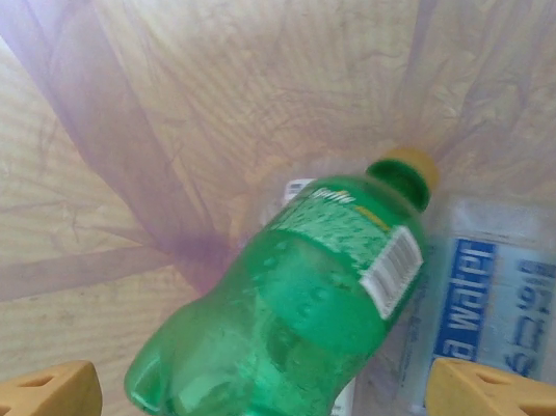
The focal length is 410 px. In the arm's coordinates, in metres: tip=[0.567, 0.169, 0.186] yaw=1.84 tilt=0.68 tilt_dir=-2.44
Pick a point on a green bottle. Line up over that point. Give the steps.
Green bottle: pixel (291, 326)
Spot straight below the gripper: (263, 380)
Error right in the image ≈ 0.004 m
Error up in the image ≈ 0.011 m
Image right, in the arm's axes = (cos(yaw), sin(yaw)) = (cos(1.84), sin(1.84)) = (-0.266, 0.964)
Image up, in the arm's axes = (-sin(yaw), cos(yaw)) = (-0.964, -0.266)
Move = error right * image right + error up * image up = 0.004 * (-0.266, 0.964) + 0.011 * (-0.964, -0.266) = (-0.012, 0.001) m
Target = tip + move = (0.567, 0.169) + (-0.012, 0.001) = (0.555, 0.170) m
Length of the move = sqrt((-0.012)^2 + 0.001^2) = 0.012 m
Lined up before moving (within 0.02 m)? 0.012 < 0.02, so yes
